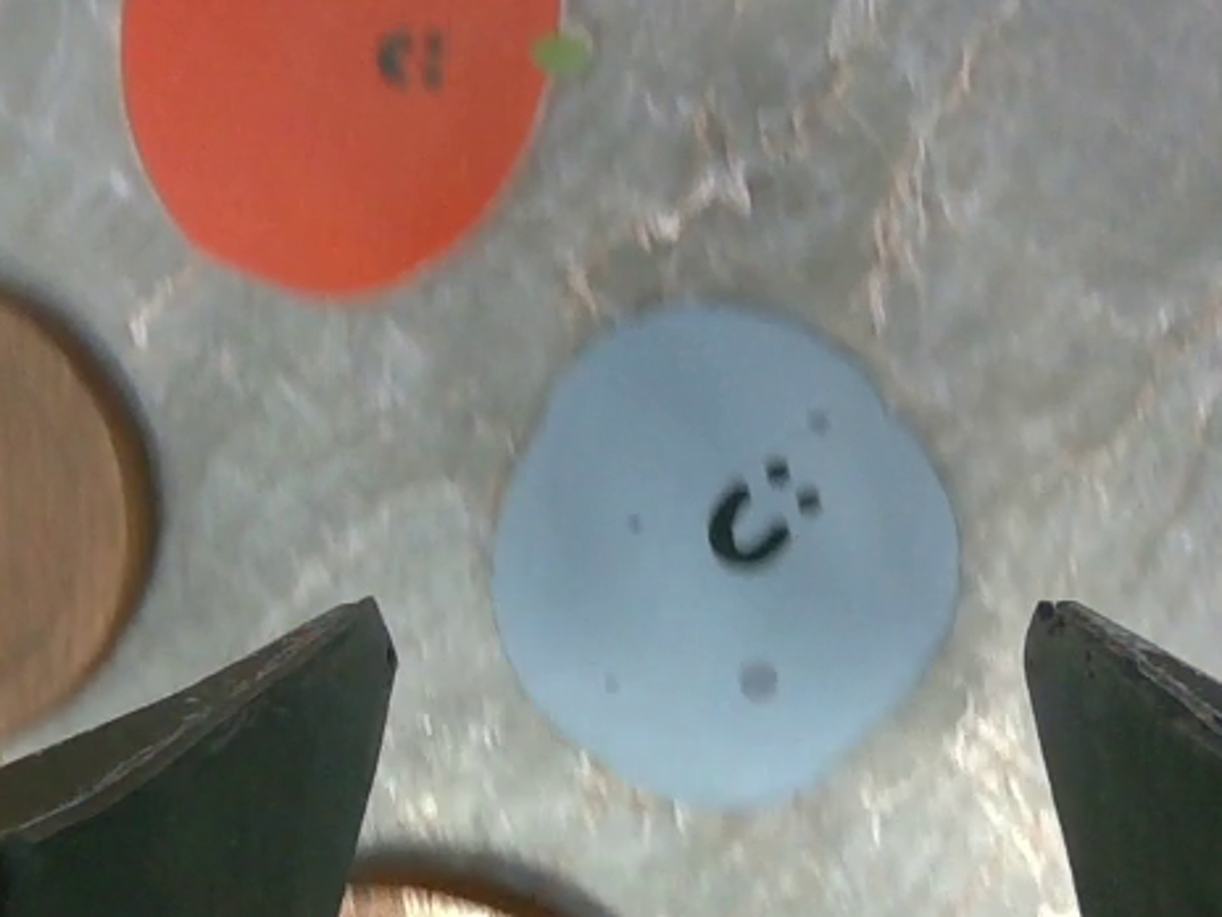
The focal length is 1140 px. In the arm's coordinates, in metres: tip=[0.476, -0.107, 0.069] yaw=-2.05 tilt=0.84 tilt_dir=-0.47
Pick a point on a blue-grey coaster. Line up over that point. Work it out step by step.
Blue-grey coaster: pixel (728, 546)
Going straight down, the gripper lands at: (713, 574)
Gap right in the image ≈ 0.003 m
Gap up in the image ≈ 0.005 m
Image right, in the arm's axes = (cos(yaw), sin(yaw)) = (cos(-2.05), sin(-2.05)) = (-0.461, -0.887)
Image up, in the arm's axes = (-sin(yaw), cos(yaw)) = (0.887, -0.461)
Move = gap right * image right + gap up * image up = 0.003 * (-0.461, -0.887) + 0.005 * (0.887, -0.461) = (0.003, -0.005) m
Target = tip + move = (0.476, -0.107) + (0.003, -0.005) = (0.479, -0.112) m
Length of the move = sqrt(0.003^2 + (-0.005)^2) = 0.006 m
Lined up already (within 0.02 m)? 0.006 < 0.02, so yes
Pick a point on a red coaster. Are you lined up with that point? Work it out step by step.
Red coaster: pixel (338, 59)
Going straight down, the gripper lands at: (713, 574)
Gap right in the image ≈ -0.065 m
Gap up in the image ≈ 0.091 m
Image right, in the arm's axes = (cos(yaw), sin(yaw)) = (cos(-2.05), sin(-2.05)) = (-0.461, -0.887)
Image up, in the arm's axes = (-sin(yaw), cos(yaw)) = (0.887, -0.461)
Move = gap right * image right + gap up * image up = -0.065 * (-0.461, -0.887) + 0.091 * (0.887, -0.461) = (0.111, 0.016) m
Target = tip + move = (0.476, -0.107) + (0.111, 0.016) = (0.587, -0.091) m
Length of the move = sqrt(0.111^2 + 0.016^2) = 0.112 m
Lined up (within 0.02 m)? 0.112 >= 0.02, so no
